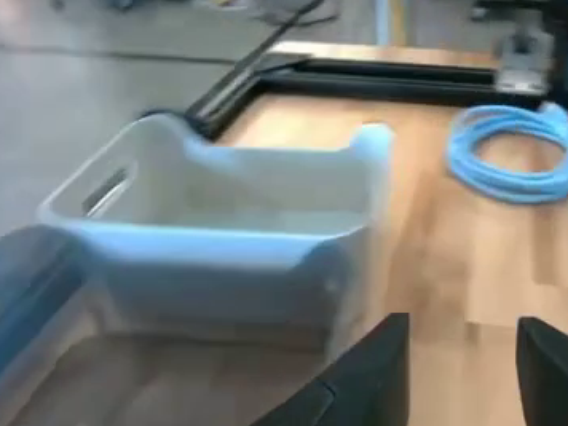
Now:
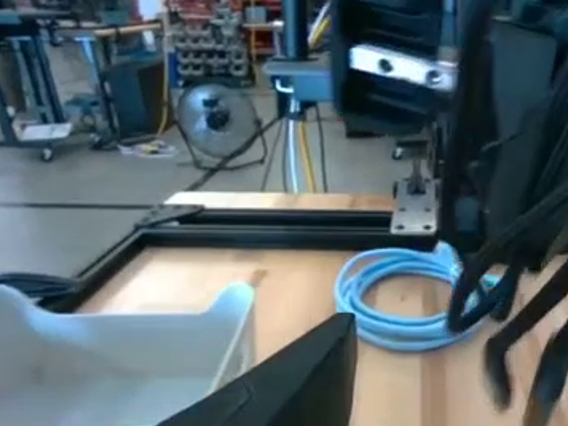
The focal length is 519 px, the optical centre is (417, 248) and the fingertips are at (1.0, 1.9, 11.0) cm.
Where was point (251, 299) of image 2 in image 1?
[388, 139]
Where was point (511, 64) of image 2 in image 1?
out of view
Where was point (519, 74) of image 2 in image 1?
out of view
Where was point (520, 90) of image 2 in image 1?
out of view
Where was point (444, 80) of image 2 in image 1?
out of view
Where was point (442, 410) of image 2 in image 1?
[554, 256]
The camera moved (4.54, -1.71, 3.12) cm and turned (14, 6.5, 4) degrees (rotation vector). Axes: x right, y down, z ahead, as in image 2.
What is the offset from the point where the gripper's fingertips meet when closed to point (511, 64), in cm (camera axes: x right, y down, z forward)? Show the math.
Same point in image 1: out of view, so can't triangulate
Estimated depth ≈ 16.8 cm
Right of the camera = (x − centre x) × depth / focal length = (511 − 417) × 16.8 / 519 = 3.0 cm
Down from the camera = (y − centre y) × depth / focal length = (64 − 248) × 16.8 / 519 = -6.0 cm
From the fingertips = (right, down, depth) − fingertips = (3.0, -6.0, 16.8) − (1.0, 1.9, 11.0) = (2.0, -7.9, 5.8) cm
If I closed now, would that point be between the fingertips? no
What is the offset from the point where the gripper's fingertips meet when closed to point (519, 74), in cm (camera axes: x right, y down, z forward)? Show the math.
Same point in image 1: out of view, so can't triangulate
Estimated depth ≈ 16.8 cm
Right of the camera = (x − centre x) × depth / focal length = (519 − 417) × 16.8 / 519 = 3.3 cm
Down from the camera = (y − centre y) × depth / focal length = (74 − 248) × 16.8 / 519 = -5.6 cm
From the fingertips = (right, down, depth) − fingertips = (3.3, -5.6, 16.8) − (1.0, 1.9, 11.0) = (2.3, -7.5, 5.8) cm
If I closed now, would that point be between the fingertips? no
